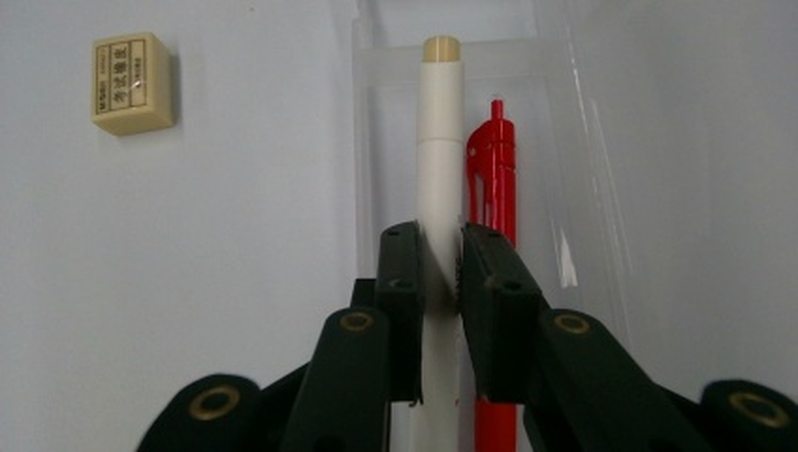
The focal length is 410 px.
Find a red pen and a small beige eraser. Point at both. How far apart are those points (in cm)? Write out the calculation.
Red pen: pixel (492, 140), depth ≈ 13.1 cm
Small beige eraser: pixel (130, 87), depth ≈ 14.1 cm
Gap across the image ≈ 12.5 cm
Depth gap = 14.1 - 13.1 = 1.0 cm
Total distance = √(gap across the image² + depth gap²) = √(12.5² + 1.0²) = 12.5 cm
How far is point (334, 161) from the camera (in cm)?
14.5
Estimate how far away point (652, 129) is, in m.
0.142
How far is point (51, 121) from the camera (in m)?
0.153
